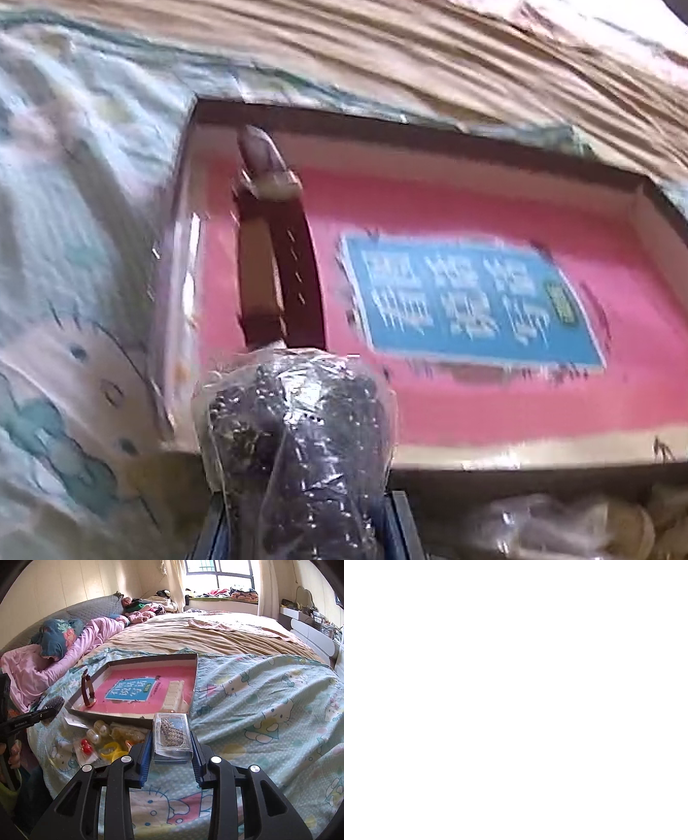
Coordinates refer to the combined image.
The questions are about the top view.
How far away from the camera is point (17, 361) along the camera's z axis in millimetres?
211

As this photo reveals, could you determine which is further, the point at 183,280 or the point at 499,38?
the point at 499,38

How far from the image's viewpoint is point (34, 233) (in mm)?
267

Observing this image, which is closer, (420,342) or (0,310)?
(0,310)

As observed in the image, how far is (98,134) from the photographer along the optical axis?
0.337 m

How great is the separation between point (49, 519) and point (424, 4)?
2.350 ft

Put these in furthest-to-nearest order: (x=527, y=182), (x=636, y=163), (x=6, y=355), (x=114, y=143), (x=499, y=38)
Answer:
1. (x=499, y=38)
2. (x=636, y=163)
3. (x=527, y=182)
4. (x=114, y=143)
5. (x=6, y=355)

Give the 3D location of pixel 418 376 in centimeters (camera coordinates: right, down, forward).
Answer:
(3.0, 3.8, 25.1)

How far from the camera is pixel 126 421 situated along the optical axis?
0.207 meters

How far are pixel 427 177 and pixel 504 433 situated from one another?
0.180m

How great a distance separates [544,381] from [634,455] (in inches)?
2.06

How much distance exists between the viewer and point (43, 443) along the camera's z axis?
18.7cm

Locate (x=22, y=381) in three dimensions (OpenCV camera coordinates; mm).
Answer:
(-115, 34, 205)

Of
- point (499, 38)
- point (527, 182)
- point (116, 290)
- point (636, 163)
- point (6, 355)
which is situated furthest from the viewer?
point (499, 38)

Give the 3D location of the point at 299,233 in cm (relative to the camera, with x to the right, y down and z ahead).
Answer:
(-1.5, -1.5, 20.8)

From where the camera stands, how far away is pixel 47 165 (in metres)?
0.314

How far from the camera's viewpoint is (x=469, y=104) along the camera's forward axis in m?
0.514

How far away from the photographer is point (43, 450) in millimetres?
184

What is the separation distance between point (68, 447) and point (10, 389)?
0.112 ft

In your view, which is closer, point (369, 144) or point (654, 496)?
point (654, 496)

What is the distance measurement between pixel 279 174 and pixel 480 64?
45.6 cm

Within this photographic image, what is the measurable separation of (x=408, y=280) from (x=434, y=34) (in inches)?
17.11

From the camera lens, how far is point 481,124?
0.484 meters
